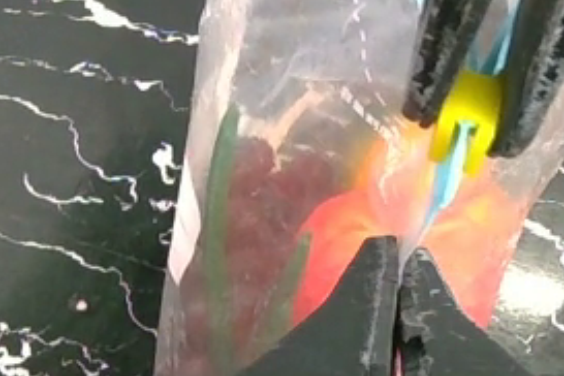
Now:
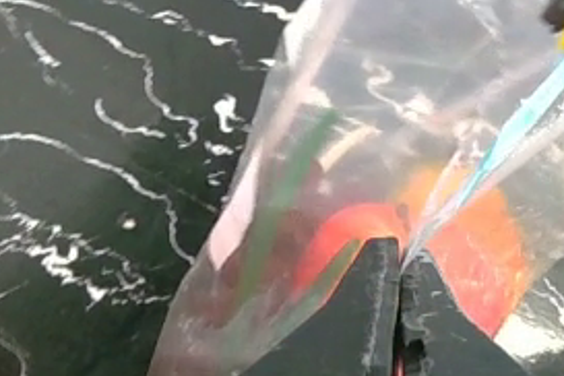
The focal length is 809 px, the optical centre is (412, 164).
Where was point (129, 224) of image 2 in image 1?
[80, 305]
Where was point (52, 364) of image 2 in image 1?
out of view
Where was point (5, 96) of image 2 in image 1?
out of view
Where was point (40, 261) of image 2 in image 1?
out of view
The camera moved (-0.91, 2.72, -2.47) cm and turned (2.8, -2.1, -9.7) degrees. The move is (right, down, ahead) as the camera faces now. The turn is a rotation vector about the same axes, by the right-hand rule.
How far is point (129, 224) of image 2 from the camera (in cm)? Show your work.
In image 1: (80, 305)
Lens distortion: small
With the camera's turn undone = (80, 305) rotated by (-2.8, 2.1, 9.7) degrees = (89, 288)
Disparity in y = 288 - 224 = 64 px
Pixels from centre = 288 - 164 = 124 px
Depth = (focal length · move down - pixels from centre · move ahead) / disparity = (809 · 2.72 - 124 · (-2.47)) / 64 = (2200.48 - (-306.28)) / 64 = 2506.76 / 64 = 39.2 cm
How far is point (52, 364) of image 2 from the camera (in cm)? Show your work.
In image 1: out of view, so can't triangulate
Estimated depth ≈ 34.0 cm
